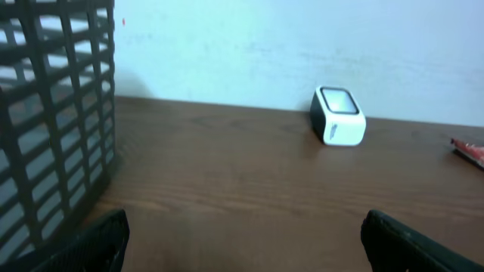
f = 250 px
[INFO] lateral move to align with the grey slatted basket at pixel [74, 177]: Left by 0.169 meters.
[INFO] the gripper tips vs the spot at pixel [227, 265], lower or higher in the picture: Higher.
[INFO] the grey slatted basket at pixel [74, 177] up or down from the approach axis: Down.
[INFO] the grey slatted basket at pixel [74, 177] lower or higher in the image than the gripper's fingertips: Higher.
